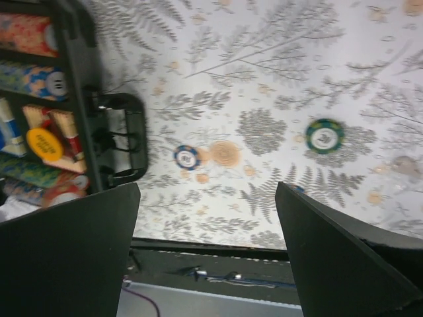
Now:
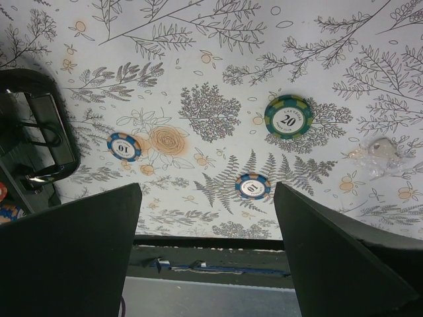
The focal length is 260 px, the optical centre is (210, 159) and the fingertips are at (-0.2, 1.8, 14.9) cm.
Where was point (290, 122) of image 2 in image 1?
[326, 140]
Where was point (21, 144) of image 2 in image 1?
[110, 149]
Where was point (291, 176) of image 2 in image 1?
[325, 188]
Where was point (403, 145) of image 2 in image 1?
[421, 163]
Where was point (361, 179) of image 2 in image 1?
[386, 193]
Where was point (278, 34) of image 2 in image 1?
[318, 73]
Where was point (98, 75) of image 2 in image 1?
[178, 100]
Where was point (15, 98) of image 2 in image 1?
[110, 115]
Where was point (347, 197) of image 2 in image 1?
[375, 210]
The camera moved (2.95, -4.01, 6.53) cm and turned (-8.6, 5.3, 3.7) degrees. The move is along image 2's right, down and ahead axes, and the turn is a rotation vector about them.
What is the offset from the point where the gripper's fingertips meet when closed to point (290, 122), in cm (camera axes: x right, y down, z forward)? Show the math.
In image 1: (326, 140)
Lens distortion: small
With the camera's turn undone = (326, 140) rotated by (8.6, -5.3, -3.7) degrees = (298, 95)
Shift in y = 95 - 122 = -27 px
Pixels from centre = 95 - 159 = -64 px
Depth = (focal length * move down - pixels from centre * move ahead) / shift = (260 * (-4.01) - (-64) * 6.53) / (-27) = (-1042.6 - (-417.92)) / (-27) = -624.68 / (-27) = 23.1 cm
Right of the camera = (x - centre x) * depth / focal length = (290 - 210) * 23.1 / 260 = 7.1 cm
Down from the camera = (y - centre y) * depth / focal length = (122 - 159) * 23.1 / 260 = -3.3 cm
Offset = (right, down, depth) - fingertips = (7.1, -3.3, 23.1) - (-0.2, 1.8, 14.9) = (7.3, -5.1, 8.2) cm
Between the fingers? no
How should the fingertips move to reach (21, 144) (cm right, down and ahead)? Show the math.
In image 1: (110, 149)
Lens distortion: small
With the camera's turn undone = (110, 149) rotated by (8.6, -5.3, -3.7) degrees = (78, 116)
Shift in x = 78 - 21 = 57 px
Pixels from centre = 78 - 210 = -132 px
Depth = (focal length * move right - pixels from centre * move ahead) / shift = (260 * 2.95 - (-132) * 6.53) / 57 = (767 - (-861.96)) / 57 = 1628.96 / 57 = 28.6 cm
Right of the camera: about -21.1 cm
Down from the camera: about -1.7 cm
Offset = (right, down, depth) - fingertips = (-21.1, -1.7, 28.6) - (-0.2, 1.8, 14.9) = (-20.9, -3.5, 13.7) cm
Between the fingers? no
